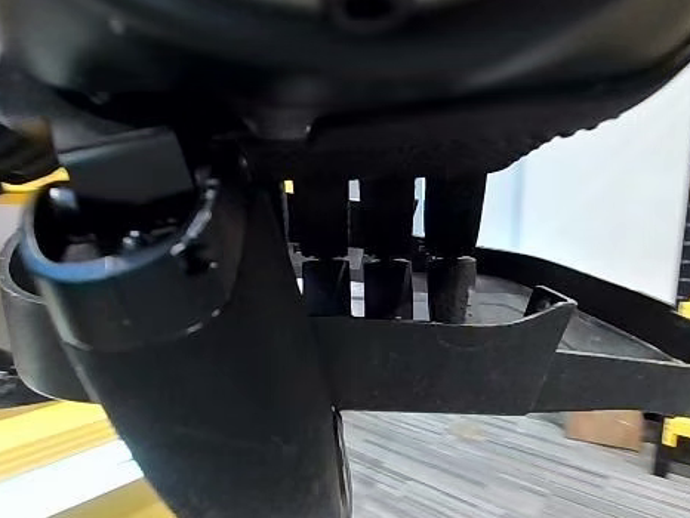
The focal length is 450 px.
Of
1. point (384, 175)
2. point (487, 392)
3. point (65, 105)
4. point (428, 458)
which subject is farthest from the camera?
point (428, 458)

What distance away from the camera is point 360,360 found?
0.091 m

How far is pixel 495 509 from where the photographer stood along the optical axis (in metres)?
1.157

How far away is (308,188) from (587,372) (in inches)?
3.23

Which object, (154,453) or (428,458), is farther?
(428,458)

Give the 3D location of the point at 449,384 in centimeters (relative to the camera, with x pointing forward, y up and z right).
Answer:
(9.7, -2.8, 2.3)

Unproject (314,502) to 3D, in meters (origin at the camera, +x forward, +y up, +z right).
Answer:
(0.084, -0.048, -0.006)

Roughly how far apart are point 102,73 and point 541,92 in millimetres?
53

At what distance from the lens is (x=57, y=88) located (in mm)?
58

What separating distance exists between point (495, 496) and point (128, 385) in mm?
1384

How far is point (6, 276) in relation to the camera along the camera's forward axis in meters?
0.107

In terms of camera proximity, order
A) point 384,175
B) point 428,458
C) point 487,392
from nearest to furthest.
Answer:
point 384,175 → point 487,392 → point 428,458

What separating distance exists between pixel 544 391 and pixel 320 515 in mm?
61

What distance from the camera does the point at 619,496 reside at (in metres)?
1.180

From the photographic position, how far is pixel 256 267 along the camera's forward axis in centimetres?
7.2

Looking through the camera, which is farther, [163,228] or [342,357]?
[342,357]

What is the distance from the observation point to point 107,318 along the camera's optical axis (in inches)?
2.47

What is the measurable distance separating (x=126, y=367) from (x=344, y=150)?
47 mm

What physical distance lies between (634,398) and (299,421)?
0.096m

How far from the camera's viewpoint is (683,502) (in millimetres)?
1144

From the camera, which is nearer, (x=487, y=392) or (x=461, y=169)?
(x=461, y=169)

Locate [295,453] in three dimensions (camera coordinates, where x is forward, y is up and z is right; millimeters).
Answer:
(79, -36, -9)

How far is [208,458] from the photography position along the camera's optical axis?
0.074 m
